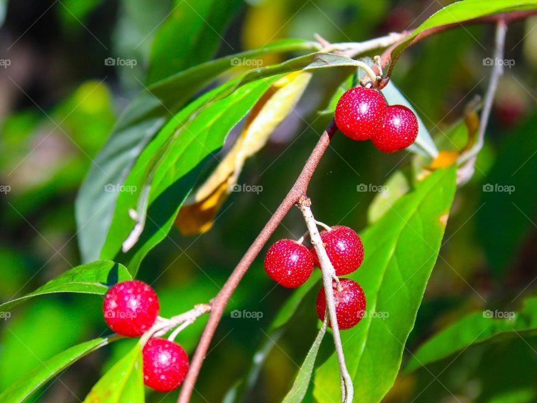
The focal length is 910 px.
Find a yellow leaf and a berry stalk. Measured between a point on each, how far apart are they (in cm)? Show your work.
Yellow leaf: pixel (240, 152), depth ~ 14.6 cm
Berry stalk: pixel (236, 279), depth ~ 12.1 cm
Offset in the image plane ~ 1.9 cm
Depth offset = 14.6 - 12.1 = 2.5 cm
Distance = sqrt(offset in the image plane**2 + depth offset**2) = sqrt(1.9**2 + 2.5**2) = 3.1 cm
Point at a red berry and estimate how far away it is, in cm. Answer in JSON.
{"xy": [130, 308], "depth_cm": 12.4}
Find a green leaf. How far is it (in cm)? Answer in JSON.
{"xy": [386, 300], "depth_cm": 13.6}
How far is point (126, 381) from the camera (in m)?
0.125
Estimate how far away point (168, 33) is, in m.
0.168
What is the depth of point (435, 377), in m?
0.186
